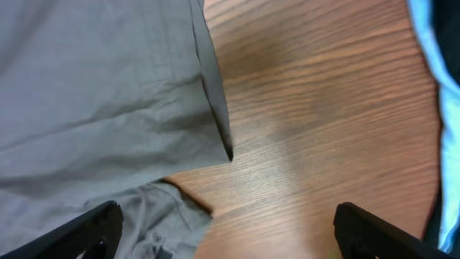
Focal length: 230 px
[request] Can you tell me the distance from the gripper's fingers to the grey cloth @ (113, 106)? In cm, please.
[reply] ~22.0 centimeters.
